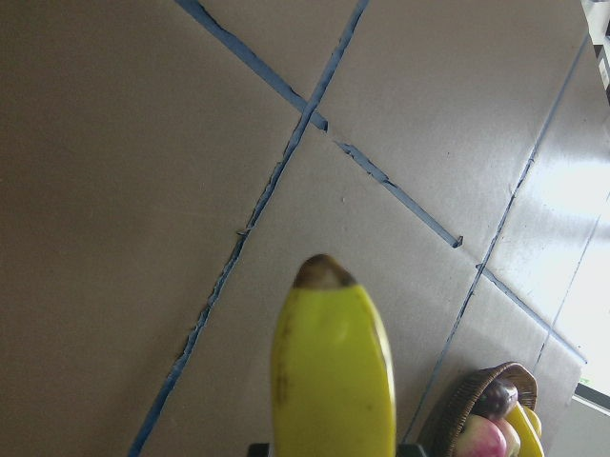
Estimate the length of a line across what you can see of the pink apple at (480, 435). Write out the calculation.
Physical size ≈ 6.0 cm
Edges: (458, 435), (502, 435)
Size in the image = 502 − 458 = 44 px
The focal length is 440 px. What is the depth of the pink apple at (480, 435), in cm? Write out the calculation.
Depth = focal length × physical size ÷ size in the image = 440 × 6.0 ÷ 44 = 60.0 cm
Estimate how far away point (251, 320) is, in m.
0.370
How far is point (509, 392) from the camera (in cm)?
65.2
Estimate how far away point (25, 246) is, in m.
0.247
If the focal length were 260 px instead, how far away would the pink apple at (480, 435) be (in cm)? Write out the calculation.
Depth = focal length × physical size ÷ size in the image = 260 × 6.0 ÷ 44 = 35.5 cm
